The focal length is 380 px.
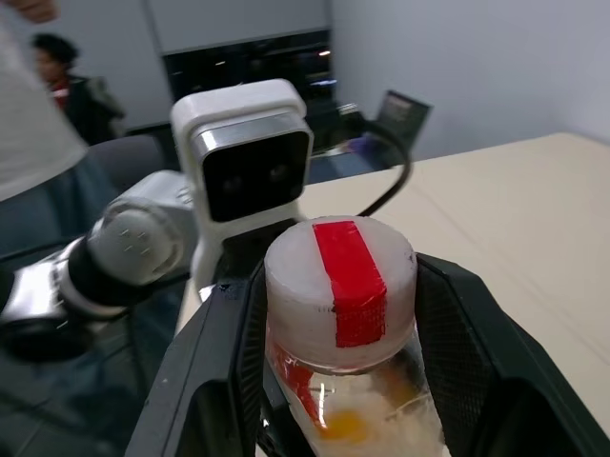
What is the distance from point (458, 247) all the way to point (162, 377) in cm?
46.5

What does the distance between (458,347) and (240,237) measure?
0.11 metres

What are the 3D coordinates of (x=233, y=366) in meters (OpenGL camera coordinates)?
(-0.012, -0.022, -0.062)

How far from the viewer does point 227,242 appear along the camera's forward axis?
0.16 m

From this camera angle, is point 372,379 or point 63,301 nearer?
point 372,379

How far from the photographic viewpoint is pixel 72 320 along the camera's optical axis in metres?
0.24

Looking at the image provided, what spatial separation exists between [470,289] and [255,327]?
0.141 feet

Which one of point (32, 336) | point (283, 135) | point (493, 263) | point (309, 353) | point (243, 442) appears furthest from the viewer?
point (493, 263)

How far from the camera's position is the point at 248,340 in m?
0.07

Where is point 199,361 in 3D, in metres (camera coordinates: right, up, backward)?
(-0.018, -0.022, -0.063)

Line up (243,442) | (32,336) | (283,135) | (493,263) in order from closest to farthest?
(243,442) < (283,135) < (32,336) < (493,263)

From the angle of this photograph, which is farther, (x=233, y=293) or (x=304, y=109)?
(x=304, y=109)

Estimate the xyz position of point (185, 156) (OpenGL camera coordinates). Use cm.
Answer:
(-4.0, 2.6, -12.5)

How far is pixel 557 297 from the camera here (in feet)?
1.23

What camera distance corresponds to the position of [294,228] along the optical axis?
0.11 meters

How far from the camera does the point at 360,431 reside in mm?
94

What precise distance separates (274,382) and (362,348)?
0.04m

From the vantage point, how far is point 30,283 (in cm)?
24.3

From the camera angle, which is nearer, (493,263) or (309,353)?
(309,353)

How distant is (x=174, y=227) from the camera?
21.4 cm

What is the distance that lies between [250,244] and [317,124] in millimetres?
58

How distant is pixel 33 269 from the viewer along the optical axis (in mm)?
250

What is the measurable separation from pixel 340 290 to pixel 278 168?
0.07 m
